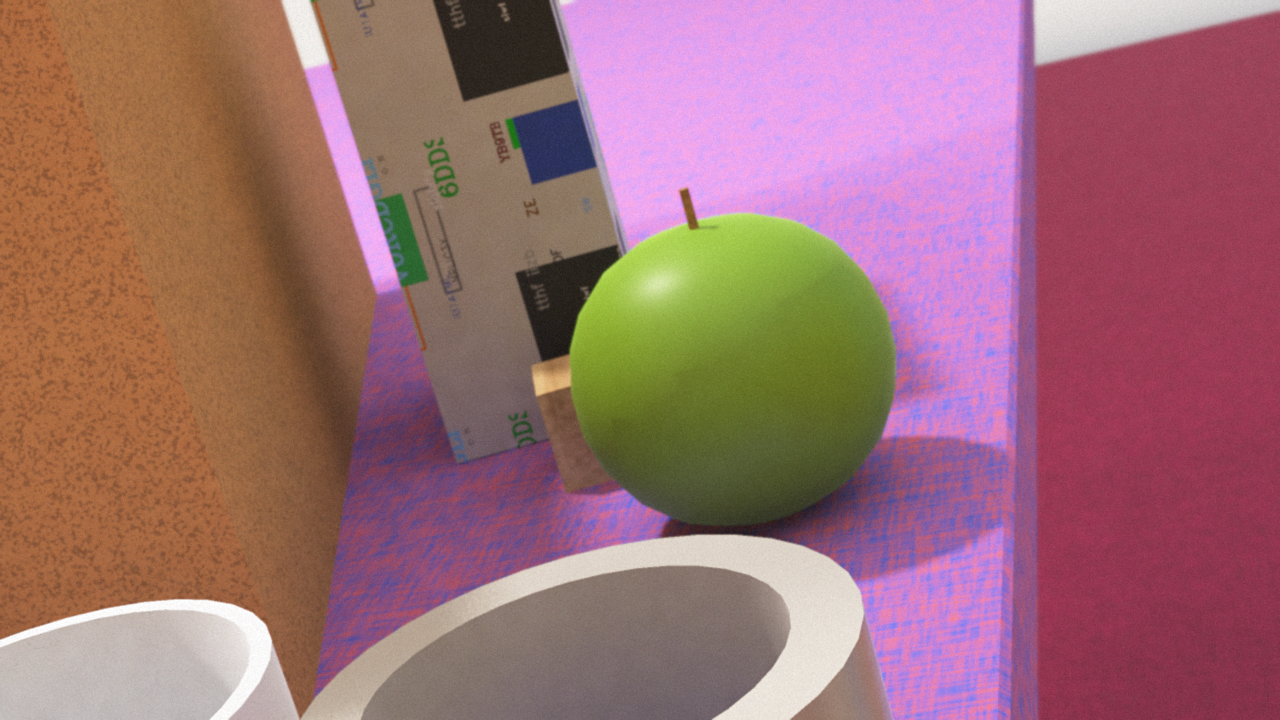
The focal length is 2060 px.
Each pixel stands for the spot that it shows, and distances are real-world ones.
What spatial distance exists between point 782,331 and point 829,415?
23mm

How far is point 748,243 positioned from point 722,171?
40.9 cm

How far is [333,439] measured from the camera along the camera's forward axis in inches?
24.75

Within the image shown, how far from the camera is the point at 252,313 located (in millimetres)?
552

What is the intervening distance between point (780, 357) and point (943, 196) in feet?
0.98

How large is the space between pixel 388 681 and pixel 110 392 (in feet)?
0.38

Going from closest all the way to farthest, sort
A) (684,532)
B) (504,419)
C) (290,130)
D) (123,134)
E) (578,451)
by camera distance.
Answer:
(123,134), (684,532), (578,451), (504,419), (290,130)

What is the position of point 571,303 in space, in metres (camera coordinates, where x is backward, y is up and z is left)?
(-0.605, 0.017, 0.020)

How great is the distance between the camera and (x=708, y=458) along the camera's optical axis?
0.48m

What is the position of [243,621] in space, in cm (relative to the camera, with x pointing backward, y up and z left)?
(-30.5, -3.9, 5.9)

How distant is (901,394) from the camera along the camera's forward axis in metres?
0.57

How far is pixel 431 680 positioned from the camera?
377mm

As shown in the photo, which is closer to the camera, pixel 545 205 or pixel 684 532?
pixel 684 532

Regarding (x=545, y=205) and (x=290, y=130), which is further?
(x=290, y=130)

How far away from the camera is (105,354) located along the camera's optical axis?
441 millimetres

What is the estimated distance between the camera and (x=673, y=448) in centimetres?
48.1

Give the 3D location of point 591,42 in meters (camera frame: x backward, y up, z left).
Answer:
(-1.352, 0.208, 0.032)

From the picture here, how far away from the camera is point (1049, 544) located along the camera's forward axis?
7.971 ft

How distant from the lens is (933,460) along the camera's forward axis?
0.52 metres

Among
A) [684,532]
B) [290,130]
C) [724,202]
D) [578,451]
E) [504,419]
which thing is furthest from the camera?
[724,202]

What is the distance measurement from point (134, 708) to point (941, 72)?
0.70m

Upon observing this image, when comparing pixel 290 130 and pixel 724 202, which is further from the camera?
pixel 724 202

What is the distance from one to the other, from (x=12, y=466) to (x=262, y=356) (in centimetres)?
11.1
